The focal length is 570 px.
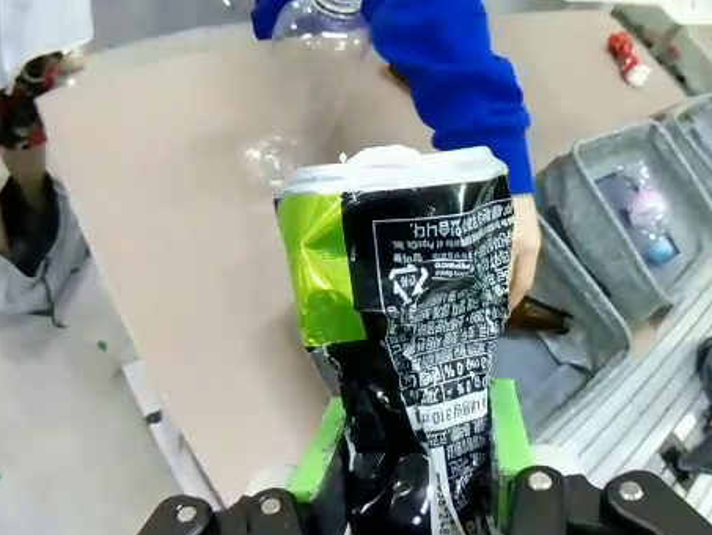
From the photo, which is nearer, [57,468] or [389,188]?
[389,188]

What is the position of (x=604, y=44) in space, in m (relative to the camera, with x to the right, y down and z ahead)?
(0.520, -0.476, 1.068)

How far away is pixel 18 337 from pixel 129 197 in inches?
38.45

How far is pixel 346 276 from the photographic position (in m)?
0.110

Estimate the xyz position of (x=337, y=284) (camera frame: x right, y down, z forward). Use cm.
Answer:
(-0.4, 0.3, 11.0)

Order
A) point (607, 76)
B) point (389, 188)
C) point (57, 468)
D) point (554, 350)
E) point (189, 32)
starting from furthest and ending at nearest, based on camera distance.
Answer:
point (189, 32)
point (57, 468)
point (607, 76)
point (554, 350)
point (389, 188)

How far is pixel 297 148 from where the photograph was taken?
631mm

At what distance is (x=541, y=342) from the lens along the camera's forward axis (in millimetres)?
596

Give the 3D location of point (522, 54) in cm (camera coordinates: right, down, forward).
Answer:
(28.5, -37.3, 91.7)

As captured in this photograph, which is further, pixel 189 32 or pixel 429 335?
pixel 189 32

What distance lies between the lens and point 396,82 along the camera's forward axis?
753 mm

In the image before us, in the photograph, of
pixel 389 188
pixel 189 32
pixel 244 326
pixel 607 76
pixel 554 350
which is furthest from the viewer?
pixel 189 32

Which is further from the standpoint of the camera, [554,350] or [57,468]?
[57,468]

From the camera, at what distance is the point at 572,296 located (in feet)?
1.940

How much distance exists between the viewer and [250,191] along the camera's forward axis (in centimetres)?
58.2

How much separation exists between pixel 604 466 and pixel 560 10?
3.354 feet

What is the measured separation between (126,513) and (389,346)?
4.173 feet

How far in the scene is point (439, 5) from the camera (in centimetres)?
48.6

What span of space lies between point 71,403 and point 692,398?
1311mm

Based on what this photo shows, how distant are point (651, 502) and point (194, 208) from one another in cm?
52.0

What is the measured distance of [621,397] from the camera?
78.9 cm

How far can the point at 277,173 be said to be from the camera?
0.605m

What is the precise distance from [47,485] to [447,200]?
4.380 feet
